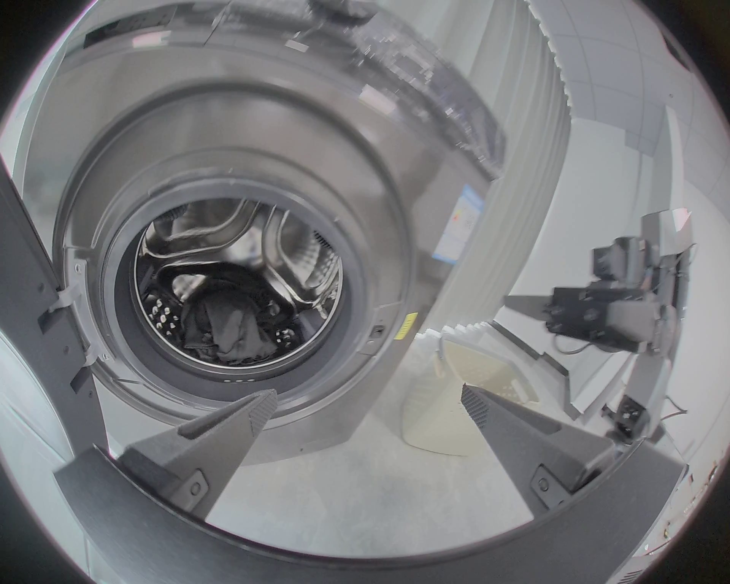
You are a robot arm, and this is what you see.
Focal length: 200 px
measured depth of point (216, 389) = 24.6 cm
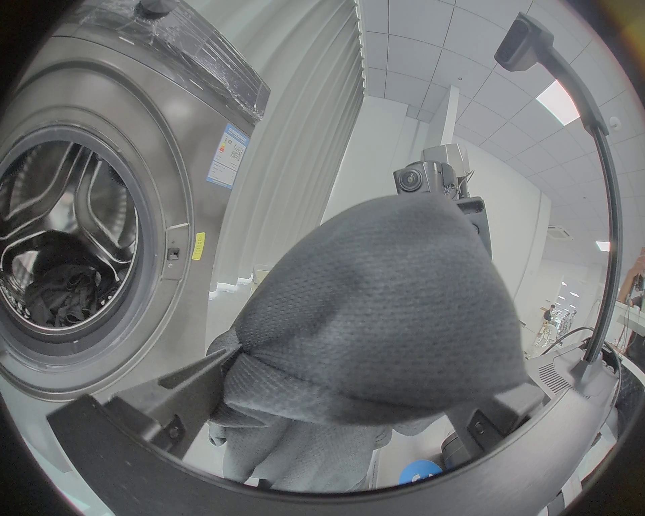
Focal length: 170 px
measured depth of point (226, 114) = 21.8 cm
